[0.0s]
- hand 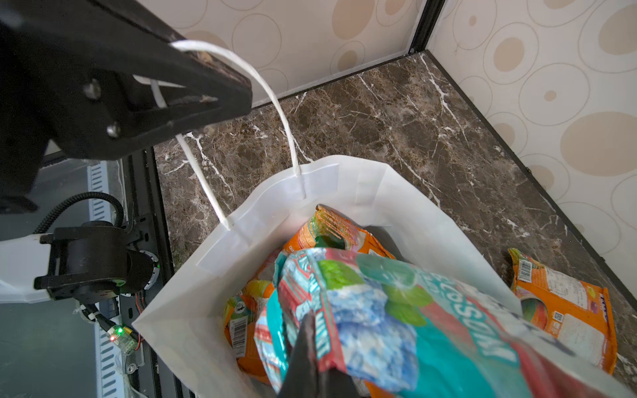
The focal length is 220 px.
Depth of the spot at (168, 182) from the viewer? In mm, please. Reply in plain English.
I'd say 459 mm.

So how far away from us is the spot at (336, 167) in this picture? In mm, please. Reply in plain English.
182 mm.

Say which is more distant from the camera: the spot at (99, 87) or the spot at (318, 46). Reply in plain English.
The spot at (318, 46), I'd say.

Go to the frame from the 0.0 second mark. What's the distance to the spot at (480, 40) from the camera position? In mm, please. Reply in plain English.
Somewhere near 492 mm.

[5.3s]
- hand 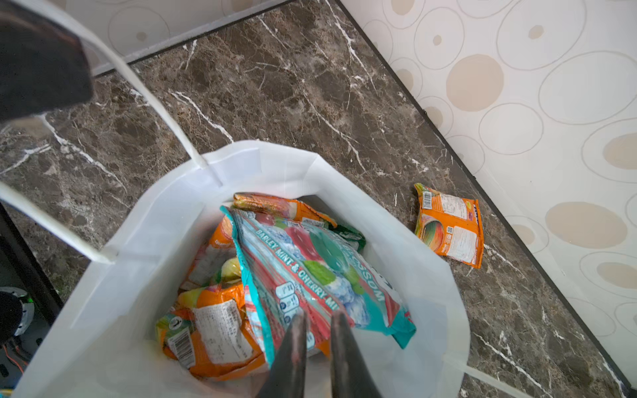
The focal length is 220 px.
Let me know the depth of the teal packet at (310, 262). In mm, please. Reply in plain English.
Roughly 160 mm from the viewpoint.

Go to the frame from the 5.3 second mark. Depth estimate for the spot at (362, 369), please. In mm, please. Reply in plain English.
Close to 63 mm.

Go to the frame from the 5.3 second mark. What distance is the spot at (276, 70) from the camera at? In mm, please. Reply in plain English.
The spot at (276, 70) sits about 463 mm away.

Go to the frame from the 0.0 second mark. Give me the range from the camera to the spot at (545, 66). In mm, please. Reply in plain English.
About 407 mm from the camera.

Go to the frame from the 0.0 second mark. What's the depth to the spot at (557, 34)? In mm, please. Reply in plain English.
Its depth is about 379 mm.

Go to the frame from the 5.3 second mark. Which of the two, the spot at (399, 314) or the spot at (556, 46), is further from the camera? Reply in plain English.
The spot at (556, 46) sits farther back.

